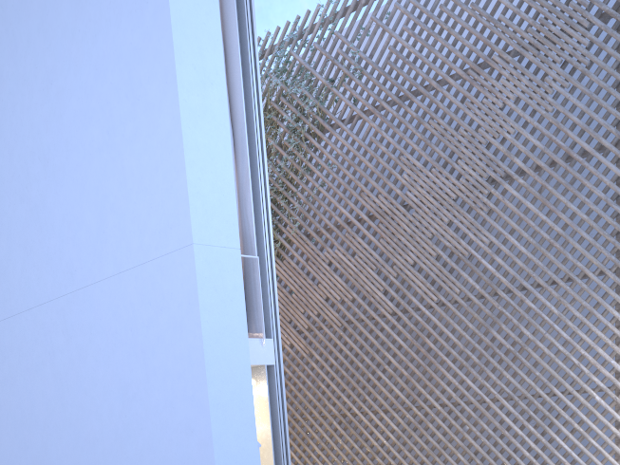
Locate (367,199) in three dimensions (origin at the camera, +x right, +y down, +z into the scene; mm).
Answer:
(467, -233, 7133)

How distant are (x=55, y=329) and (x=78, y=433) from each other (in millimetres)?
423

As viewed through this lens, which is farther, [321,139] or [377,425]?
[321,139]

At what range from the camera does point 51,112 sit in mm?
3329

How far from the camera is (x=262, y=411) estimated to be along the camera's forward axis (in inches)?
206

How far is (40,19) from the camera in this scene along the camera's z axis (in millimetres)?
3394

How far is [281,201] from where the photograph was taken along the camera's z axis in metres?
7.69

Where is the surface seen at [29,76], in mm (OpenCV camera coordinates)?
(-1056, -537, 3454)

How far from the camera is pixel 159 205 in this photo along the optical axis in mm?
2799

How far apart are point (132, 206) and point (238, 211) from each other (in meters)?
2.65

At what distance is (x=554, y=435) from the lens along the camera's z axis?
577 centimetres

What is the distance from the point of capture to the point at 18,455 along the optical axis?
3.55 m

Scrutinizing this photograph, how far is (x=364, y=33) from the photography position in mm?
7451

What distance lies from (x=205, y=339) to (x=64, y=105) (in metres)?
1.13

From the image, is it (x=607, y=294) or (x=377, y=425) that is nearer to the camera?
(x=607, y=294)

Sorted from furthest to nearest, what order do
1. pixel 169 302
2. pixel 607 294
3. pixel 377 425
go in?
pixel 377 425 > pixel 607 294 > pixel 169 302

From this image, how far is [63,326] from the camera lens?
3252mm

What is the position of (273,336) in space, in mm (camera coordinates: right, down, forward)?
(-232, 620, 5361)

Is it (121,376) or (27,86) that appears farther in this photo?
(27,86)

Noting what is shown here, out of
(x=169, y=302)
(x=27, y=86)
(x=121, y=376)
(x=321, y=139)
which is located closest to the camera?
(x=169, y=302)

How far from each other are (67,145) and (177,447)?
3.94 feet

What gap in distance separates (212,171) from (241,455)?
88 centimetres

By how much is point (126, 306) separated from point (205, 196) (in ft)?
1.63
